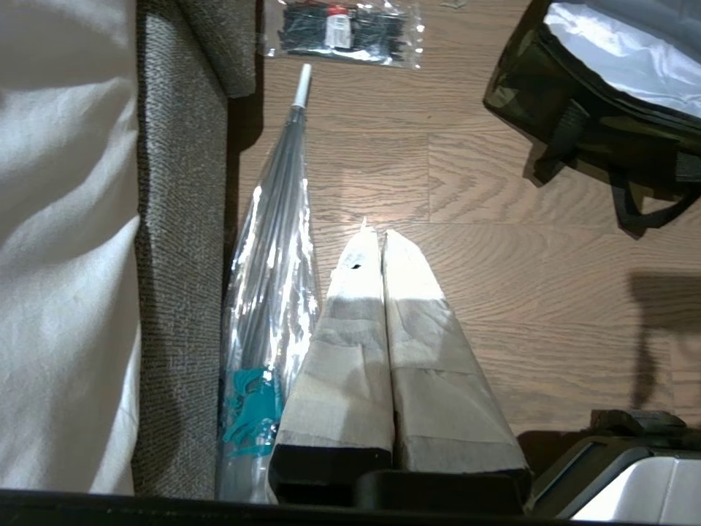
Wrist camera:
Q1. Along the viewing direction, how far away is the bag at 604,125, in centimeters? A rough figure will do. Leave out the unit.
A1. 56

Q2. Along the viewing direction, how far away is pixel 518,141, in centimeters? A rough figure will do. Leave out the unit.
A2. 68

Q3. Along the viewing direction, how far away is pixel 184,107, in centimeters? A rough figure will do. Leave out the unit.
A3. 39

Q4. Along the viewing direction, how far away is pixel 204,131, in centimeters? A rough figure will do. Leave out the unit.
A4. 45

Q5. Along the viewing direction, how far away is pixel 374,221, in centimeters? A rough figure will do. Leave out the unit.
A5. 66

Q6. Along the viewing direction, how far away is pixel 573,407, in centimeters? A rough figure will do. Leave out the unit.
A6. 62

